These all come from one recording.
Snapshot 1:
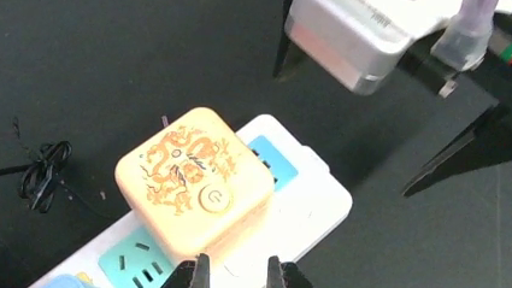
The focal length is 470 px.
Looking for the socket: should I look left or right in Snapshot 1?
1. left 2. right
1
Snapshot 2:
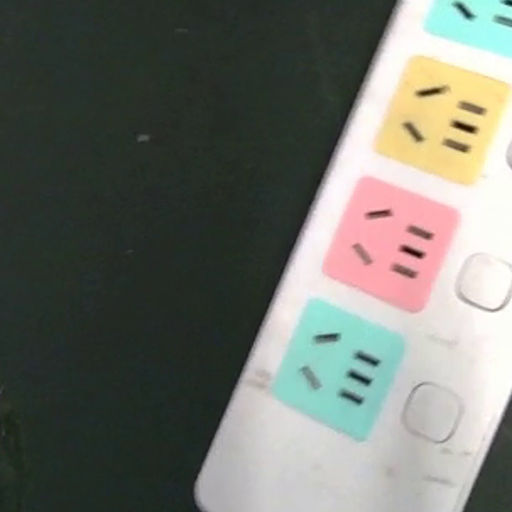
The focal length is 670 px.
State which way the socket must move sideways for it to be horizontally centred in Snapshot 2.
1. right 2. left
2
